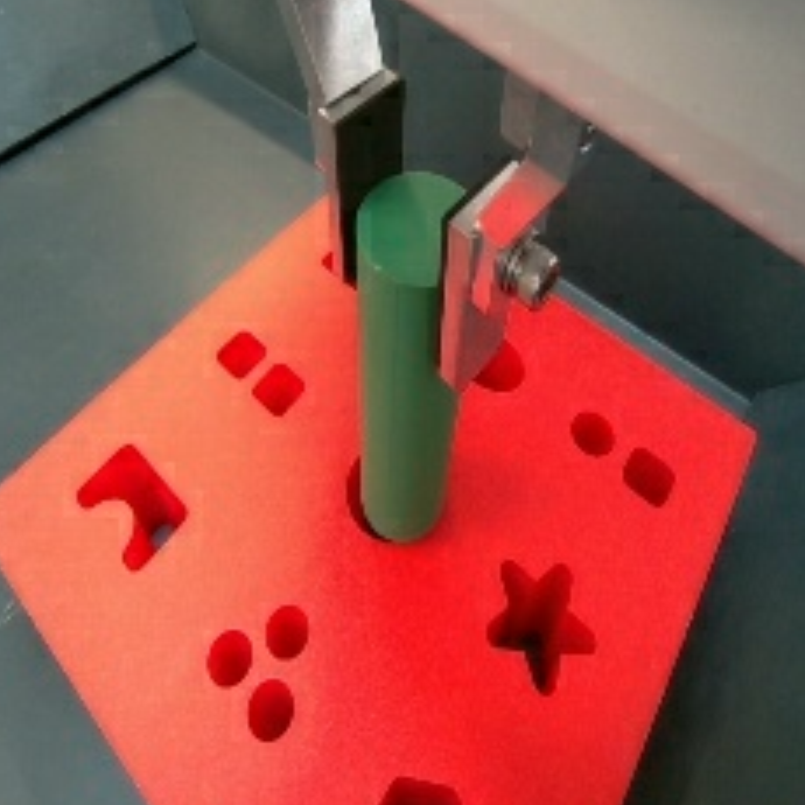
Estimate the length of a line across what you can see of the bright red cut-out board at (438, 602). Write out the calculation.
Real size ≈ 24.3 cm
Opposite edges: (48, 444), (661, 693)
Apparent size = √((661 - 48)² + (693 - 444)²) = 662 px
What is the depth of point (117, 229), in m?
0.37
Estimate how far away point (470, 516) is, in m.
0.21
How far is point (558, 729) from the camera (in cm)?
17.5
